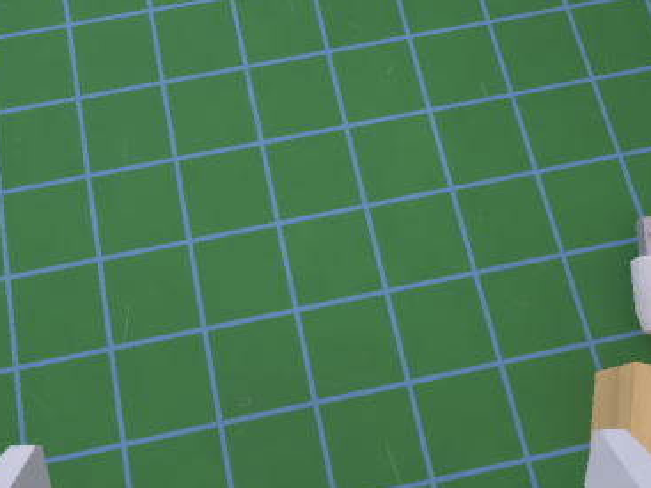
extra depth of pixel (410, 114) over pixel (109, 467) (centimetres)	3
3D dist pixel (412, 165) to pixel (561, 297) (centimetres)	6
pixel (183, 341) depth (from camera) (centimetres)	20
pixel (463, 130) depth (centimetres)	22
camera range to pixel (235, 320) (centimetres)	20
